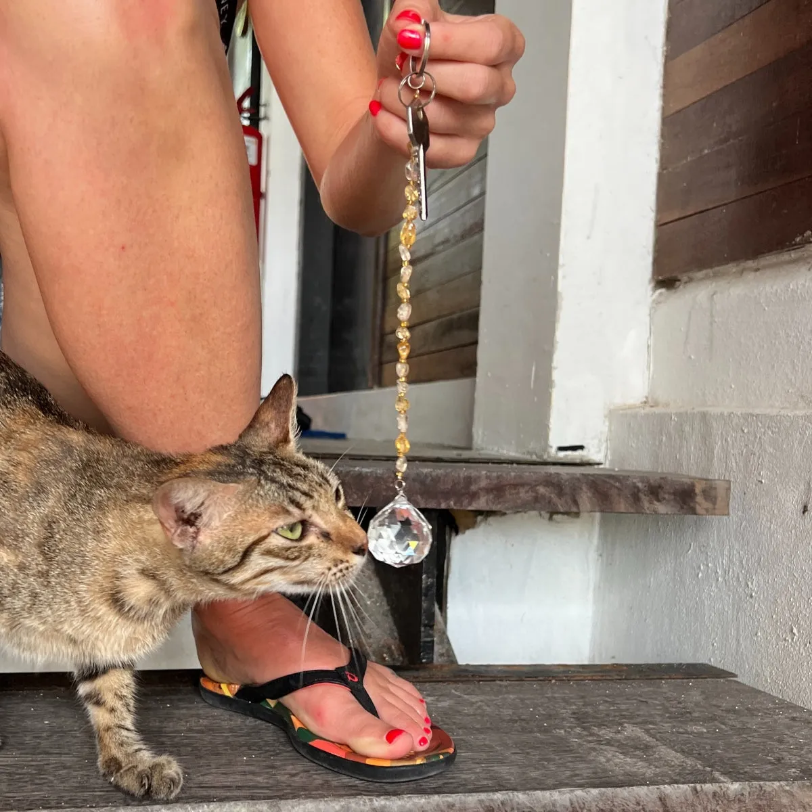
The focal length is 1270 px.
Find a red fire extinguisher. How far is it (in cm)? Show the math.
Pixel: (253, 154)
Edge pixels: (245, 91), (258, 235)
Size in pixels = √((258 - 245)² + (235 - 91)²) = 145 px
Physical size ≈ 31.6 cm
Distance = focal length · physical size / size in pixels = 1270 · 31.6 / 145 = 276.8 cm
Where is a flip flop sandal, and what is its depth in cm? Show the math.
Pixel: (319, 746)
Edge pixels: (202, 678), (446, 768)
Size in pixels = √((446 - 202)² + (768 - 678)²) = 260 px
Physical size ≈ 22.9 cm
Distance = focal length · physical size / size in pixels = 1270 · 22.9 / 260 = 111.9 cm
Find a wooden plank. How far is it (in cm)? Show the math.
Pixel: (533, 487)
Edge pixels: (342, 480), (728, 497)
Size in pixels = √((728 - 342)² + (497 - 480)²) = 386 px
Physical size ≈ 43.6 cm
Distance = focal length · physical size / size in pixels = 1270 · 43.6 / 386 = 143.5 cm
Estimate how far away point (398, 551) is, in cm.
108.5
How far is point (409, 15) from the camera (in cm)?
96.0
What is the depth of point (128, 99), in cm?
106.2
